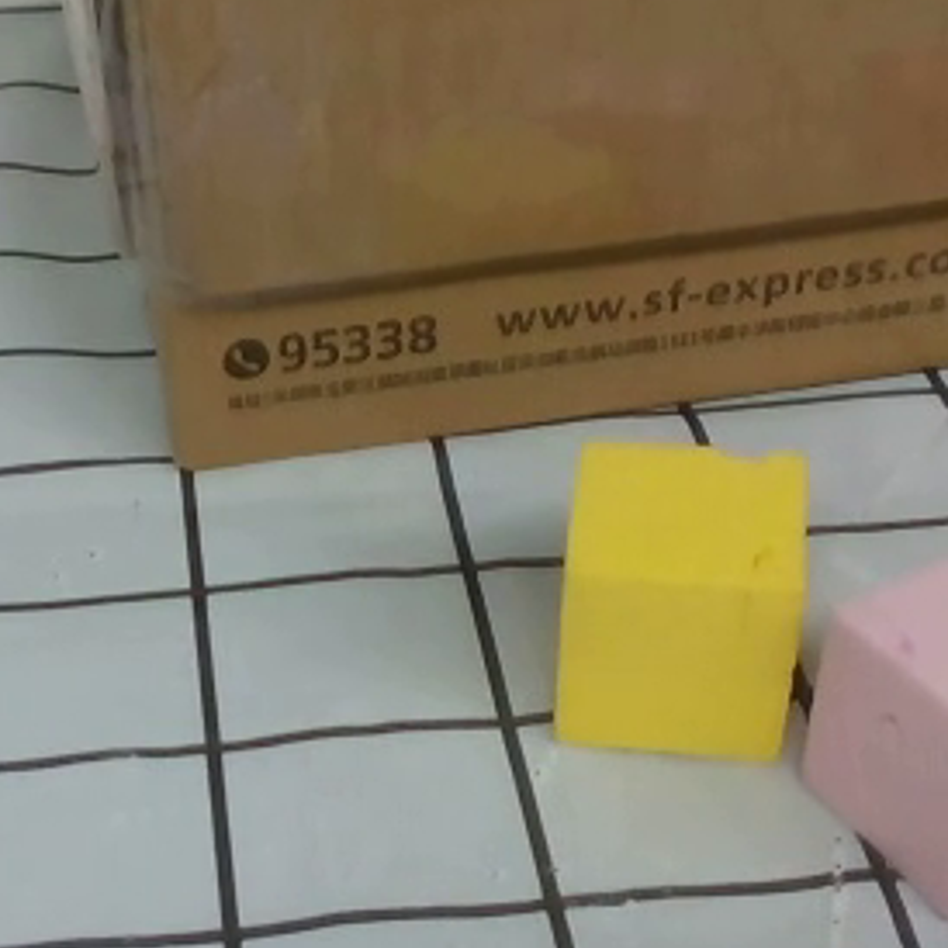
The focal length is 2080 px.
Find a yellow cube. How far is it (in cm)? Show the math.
Location: (690, 538)
Endpoints: (671, 750), (696, 447)
Apparent size = sqrt((696 - 671)^2 + (750 - 447)^2) = 304 px
True size: about 4.9 cm
Distance from the camera = focal length * true size / apparent size = 2080 * 4.9 / 304 = 33.5 cm
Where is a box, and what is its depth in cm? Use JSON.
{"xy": [520, 98], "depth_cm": 35.5}
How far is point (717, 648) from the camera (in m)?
0.323
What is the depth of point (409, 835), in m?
0.330
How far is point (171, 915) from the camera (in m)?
0.320
